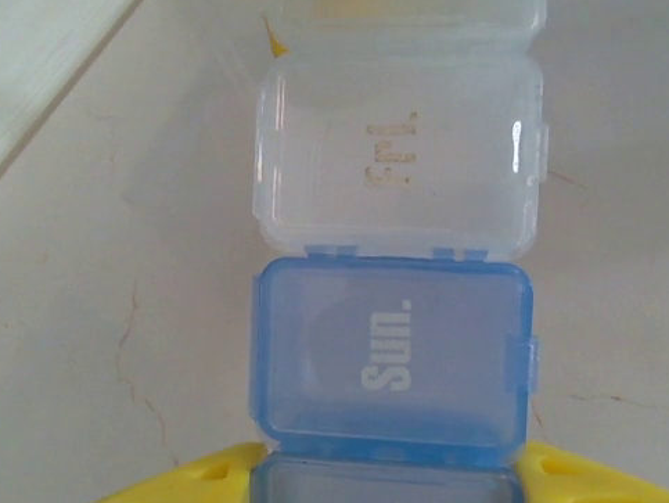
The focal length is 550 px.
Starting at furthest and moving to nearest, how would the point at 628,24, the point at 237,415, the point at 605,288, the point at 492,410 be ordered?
the point at 628,24
the point at 237,415
the point at 605,288
the point at 492,410

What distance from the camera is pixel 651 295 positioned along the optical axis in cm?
24.4

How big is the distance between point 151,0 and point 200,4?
84mm

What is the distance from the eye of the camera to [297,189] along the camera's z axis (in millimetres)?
79

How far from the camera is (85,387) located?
329 mm

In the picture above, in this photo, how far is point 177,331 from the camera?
0.331 metres

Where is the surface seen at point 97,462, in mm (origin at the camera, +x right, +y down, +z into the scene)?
(-126, 113, 296)

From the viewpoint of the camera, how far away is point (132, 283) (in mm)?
369

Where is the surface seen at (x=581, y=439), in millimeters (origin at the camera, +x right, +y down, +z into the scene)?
(104, 79, 219)

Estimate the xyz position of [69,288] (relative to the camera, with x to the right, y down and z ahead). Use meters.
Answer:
(-0.181, 0.026, 0.387)

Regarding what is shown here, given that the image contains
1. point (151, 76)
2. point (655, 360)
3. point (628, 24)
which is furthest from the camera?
point (151, 76)

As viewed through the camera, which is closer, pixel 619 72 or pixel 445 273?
pixel 445 273

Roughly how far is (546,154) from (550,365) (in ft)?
0.433

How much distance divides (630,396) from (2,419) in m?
0.348

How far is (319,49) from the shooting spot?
0.255ft

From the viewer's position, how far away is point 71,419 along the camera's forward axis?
0.319 m

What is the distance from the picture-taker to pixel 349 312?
3.00 inches

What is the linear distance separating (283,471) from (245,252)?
28.2cm

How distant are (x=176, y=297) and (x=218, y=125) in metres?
0.162

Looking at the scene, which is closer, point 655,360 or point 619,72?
point 655,360

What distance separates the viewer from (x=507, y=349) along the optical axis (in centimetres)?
7.3

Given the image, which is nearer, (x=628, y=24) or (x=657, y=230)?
(x=657, y=230)
